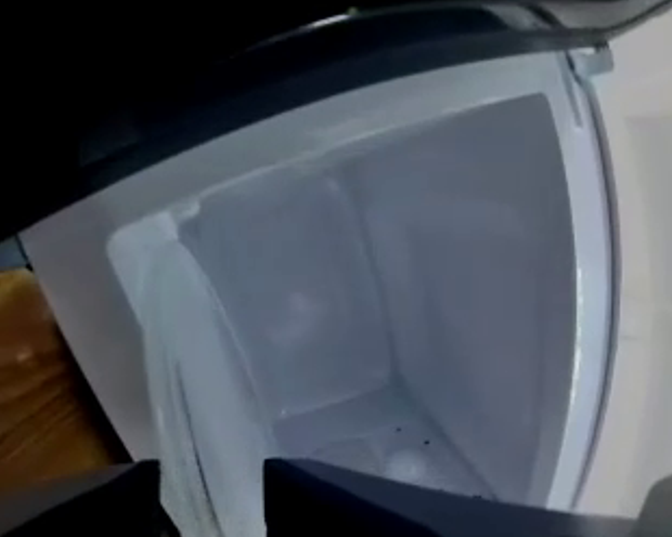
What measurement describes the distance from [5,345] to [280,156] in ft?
0.393

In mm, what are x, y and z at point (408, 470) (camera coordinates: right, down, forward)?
(86, 202, 314)

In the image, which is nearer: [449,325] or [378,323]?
[449,325]

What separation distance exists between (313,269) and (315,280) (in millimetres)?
14

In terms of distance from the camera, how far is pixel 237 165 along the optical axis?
0.327 ft

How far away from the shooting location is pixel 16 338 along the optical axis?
8.0cm

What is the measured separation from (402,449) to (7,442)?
0.364 m

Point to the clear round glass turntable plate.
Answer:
(168, 341)

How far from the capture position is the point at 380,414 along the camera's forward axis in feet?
1.313

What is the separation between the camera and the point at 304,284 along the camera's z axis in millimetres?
410

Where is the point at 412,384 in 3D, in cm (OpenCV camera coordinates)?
(10.1, 14.1, 41.3)

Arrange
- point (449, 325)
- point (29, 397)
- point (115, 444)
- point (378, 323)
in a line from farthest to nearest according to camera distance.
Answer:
1. point (378, 323)
2. point (449, 325)
3. point (115, 444)
4. point (29, 397)

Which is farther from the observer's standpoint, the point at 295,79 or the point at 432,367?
the point at 432,367

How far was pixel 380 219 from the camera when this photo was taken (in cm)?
37.7

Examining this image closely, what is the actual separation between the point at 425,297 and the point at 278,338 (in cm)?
18.6

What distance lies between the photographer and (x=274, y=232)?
391mm

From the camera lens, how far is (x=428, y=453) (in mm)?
329

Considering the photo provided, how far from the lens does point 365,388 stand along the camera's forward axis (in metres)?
0.445
